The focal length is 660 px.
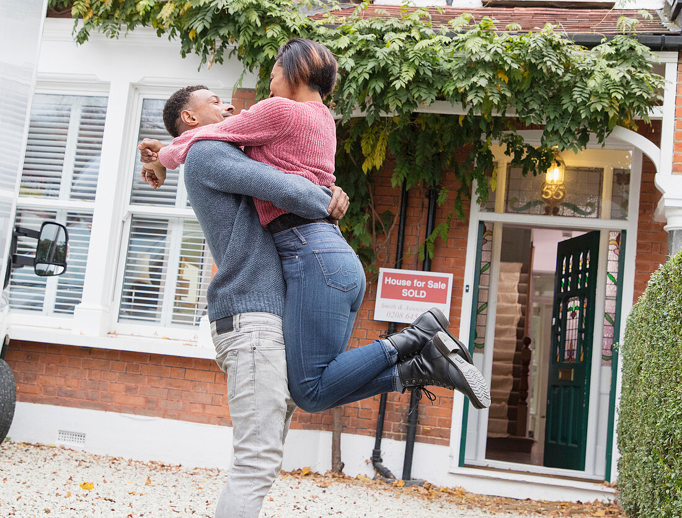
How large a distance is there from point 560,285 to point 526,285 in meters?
3.52

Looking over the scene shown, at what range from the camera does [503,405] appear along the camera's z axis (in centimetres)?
1030

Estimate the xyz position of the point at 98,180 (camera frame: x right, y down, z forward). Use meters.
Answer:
(-2.17, -0.70, 5.89)

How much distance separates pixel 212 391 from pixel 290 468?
1023 mm

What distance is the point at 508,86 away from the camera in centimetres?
482

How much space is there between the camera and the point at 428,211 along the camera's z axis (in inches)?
244

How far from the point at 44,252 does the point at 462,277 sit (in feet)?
11.9

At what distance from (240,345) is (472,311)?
180 inches

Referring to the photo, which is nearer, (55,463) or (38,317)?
(55,463)

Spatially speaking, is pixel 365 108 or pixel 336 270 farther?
pixel 365 108

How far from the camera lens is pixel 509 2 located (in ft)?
21.3

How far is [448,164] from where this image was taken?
6.09 metres

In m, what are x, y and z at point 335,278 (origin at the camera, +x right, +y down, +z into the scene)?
(-0.02, 0.06, 1.98)

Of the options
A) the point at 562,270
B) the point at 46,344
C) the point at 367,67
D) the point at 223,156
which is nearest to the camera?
the point at 223,156

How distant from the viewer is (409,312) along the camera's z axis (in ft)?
19.7

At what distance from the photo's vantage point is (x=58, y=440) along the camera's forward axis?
568 cm

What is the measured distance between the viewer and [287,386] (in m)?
2.01

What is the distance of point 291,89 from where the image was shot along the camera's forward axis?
84.6 inches

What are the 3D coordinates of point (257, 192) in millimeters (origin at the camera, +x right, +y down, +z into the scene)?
(-244, -194, 1923)

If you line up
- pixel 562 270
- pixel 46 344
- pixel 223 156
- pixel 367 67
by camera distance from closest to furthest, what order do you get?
pixel 223 156, pixel 367 67, pixel 46 344, pixel 562 270

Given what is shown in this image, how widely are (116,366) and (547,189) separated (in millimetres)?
4387

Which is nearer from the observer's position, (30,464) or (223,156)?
(223,156)

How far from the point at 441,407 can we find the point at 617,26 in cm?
354
